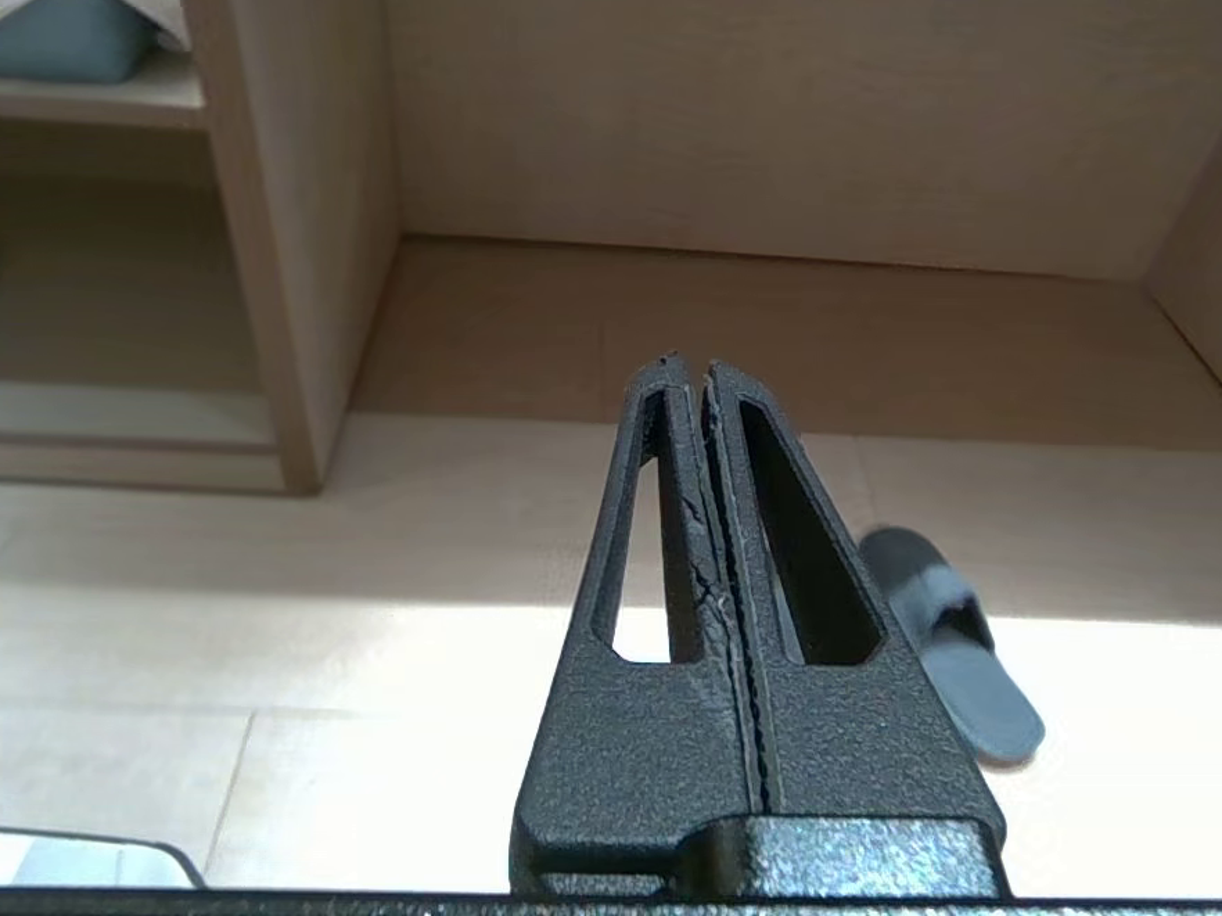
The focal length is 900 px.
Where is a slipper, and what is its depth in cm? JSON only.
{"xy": [934, 602], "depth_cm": 84.9}
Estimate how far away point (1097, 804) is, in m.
0.782
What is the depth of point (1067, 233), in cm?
137.2
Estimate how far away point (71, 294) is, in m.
1.054
